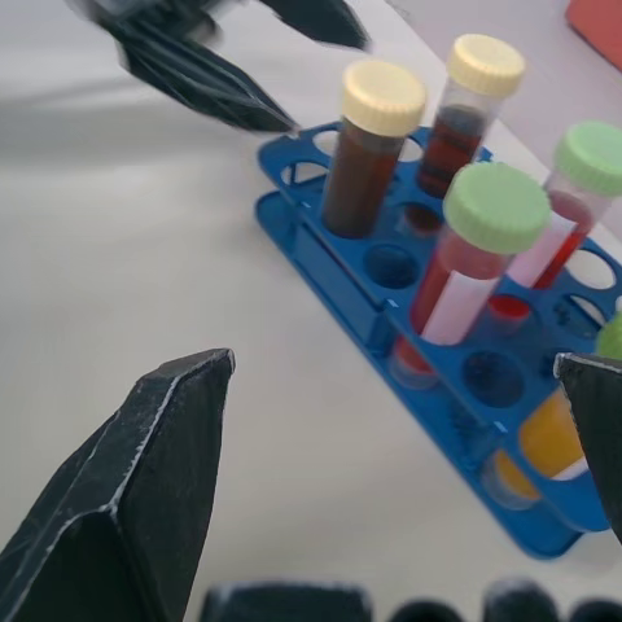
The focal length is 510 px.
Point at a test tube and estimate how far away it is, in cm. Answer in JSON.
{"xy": [384, 97], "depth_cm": 19.8}
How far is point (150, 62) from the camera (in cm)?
21.3
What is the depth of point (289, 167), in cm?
27.2
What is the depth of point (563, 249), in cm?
23.4
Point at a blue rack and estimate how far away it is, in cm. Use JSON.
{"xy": [355, 294], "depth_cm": 24.2}
